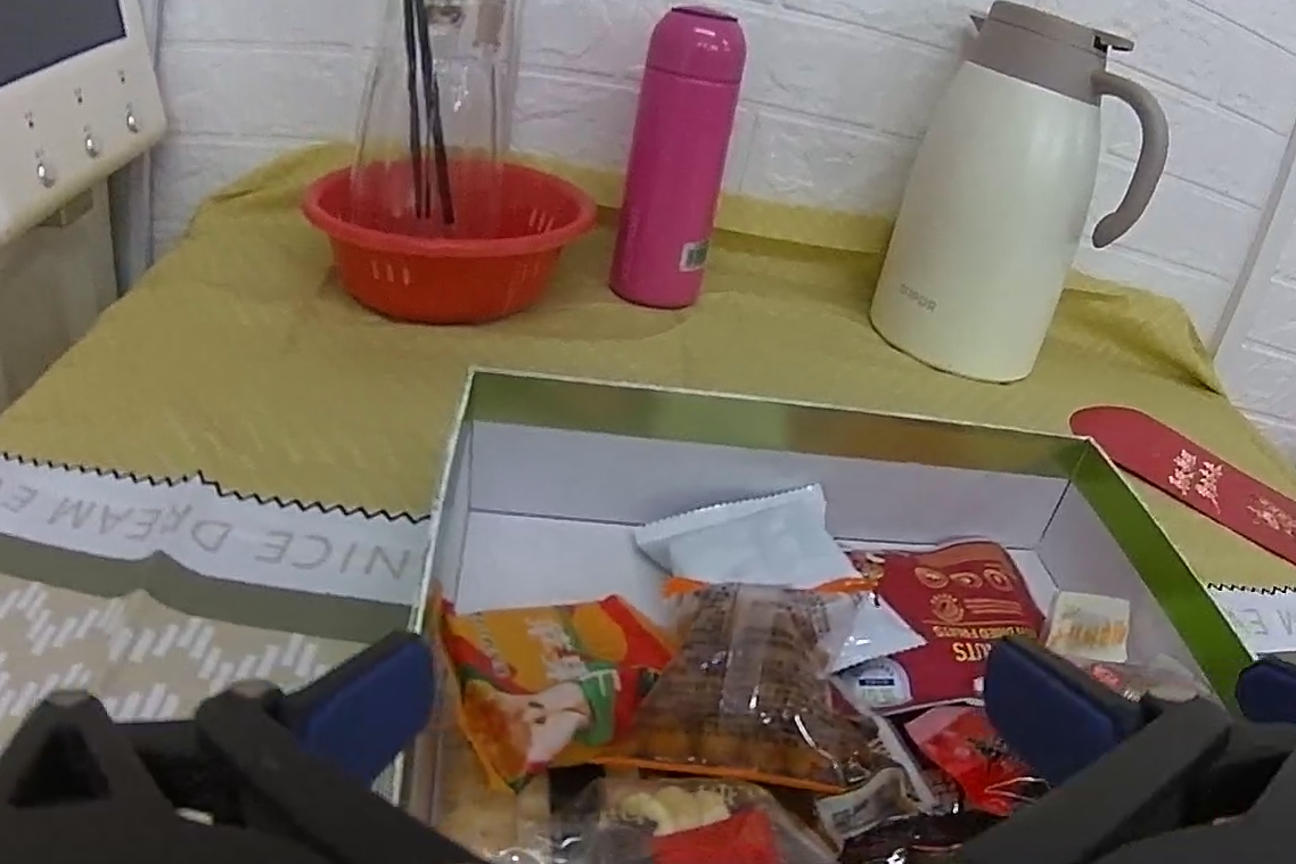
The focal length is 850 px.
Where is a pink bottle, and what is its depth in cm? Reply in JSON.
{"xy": [699, 50], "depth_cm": 48.8}
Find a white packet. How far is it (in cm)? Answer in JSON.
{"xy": [781, 543], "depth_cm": 32.4}
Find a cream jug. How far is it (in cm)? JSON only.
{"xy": [1003, 173], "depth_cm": 51.9}
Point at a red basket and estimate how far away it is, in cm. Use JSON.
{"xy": [434, 281], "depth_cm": 45.9}
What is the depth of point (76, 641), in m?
0.237
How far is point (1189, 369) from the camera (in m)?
0.686
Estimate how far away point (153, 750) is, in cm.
7.7
